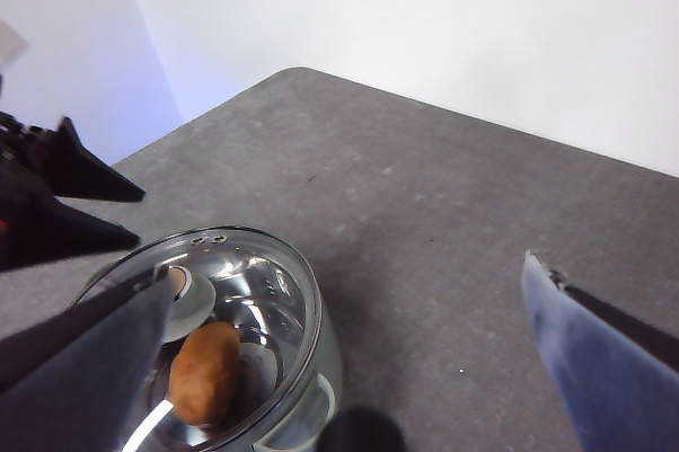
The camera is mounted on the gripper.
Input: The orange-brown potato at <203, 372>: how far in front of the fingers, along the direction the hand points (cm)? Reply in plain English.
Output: The fingertips would draw even with the orange-brown potato at <203, 372> after a forward move of 23.7 cm.
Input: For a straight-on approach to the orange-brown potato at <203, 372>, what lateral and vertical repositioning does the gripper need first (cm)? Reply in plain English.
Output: To point right at the orange-brown potato at <203, 372>, I need to shift 12.8 cm to the left and 24.3 cm down.
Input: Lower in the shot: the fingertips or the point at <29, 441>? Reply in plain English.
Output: The point at <29, 441> is lower in the shot.
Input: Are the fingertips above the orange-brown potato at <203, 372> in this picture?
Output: Yes.
